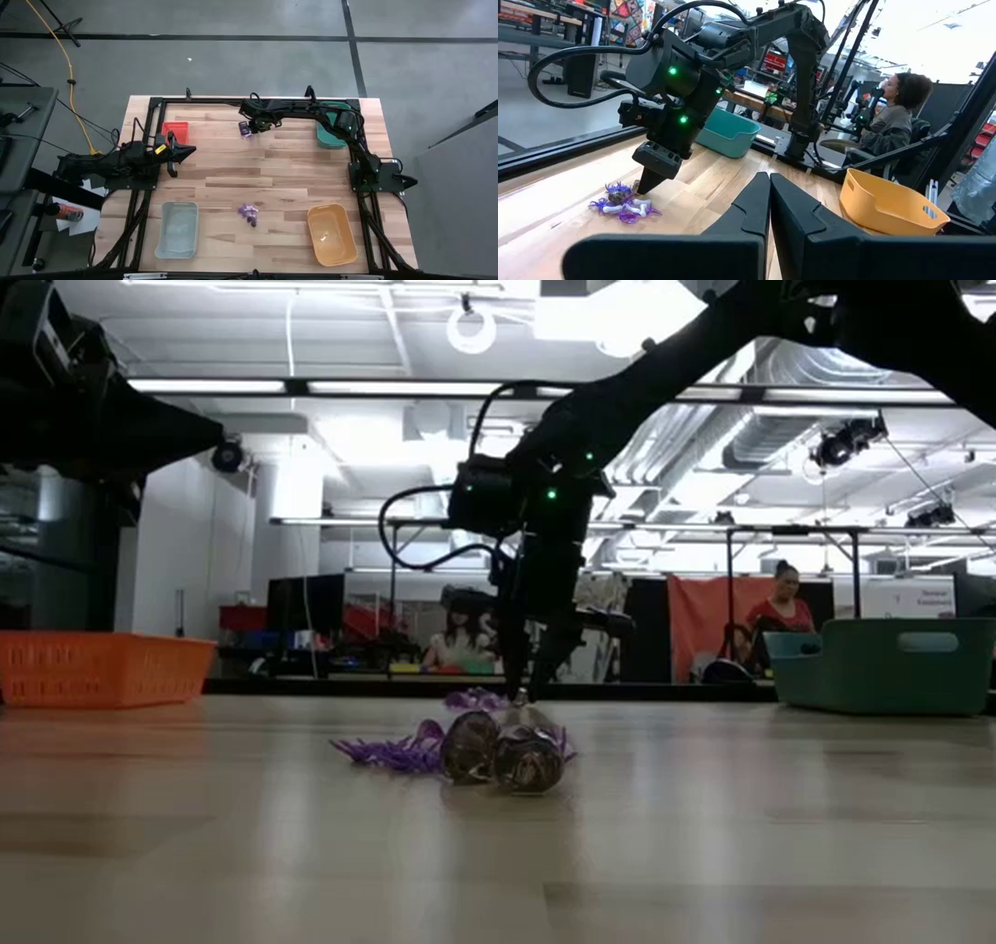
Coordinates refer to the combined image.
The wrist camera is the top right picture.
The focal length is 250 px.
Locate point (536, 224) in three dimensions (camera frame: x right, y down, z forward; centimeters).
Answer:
(-24.0, 9.3, 28.2)

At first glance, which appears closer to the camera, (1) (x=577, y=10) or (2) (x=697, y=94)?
(2) (x=697, y=94)

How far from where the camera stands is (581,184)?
0.368 metres

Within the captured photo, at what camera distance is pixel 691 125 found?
35.2 centimetres

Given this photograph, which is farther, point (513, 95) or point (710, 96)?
point (513, 95)

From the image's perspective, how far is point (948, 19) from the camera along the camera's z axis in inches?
166.52

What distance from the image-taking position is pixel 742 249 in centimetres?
3.4

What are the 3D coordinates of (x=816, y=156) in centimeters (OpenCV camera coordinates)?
(21.3, 4.6, 79.0)

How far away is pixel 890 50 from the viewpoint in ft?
15.241

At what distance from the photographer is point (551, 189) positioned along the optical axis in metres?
0.338

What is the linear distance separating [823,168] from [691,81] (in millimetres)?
545

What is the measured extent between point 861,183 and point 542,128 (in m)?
2.598

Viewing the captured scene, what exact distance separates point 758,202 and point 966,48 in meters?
5.761

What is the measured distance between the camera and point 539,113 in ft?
7.873

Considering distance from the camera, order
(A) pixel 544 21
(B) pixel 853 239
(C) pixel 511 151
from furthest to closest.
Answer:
(A) pixel 544 21 > (C) pixel 511 151 > (B) pixel 853 239

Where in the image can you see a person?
(891, 116)

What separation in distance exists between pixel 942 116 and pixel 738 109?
300.4 centimetres

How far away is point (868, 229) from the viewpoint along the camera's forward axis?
536 mm
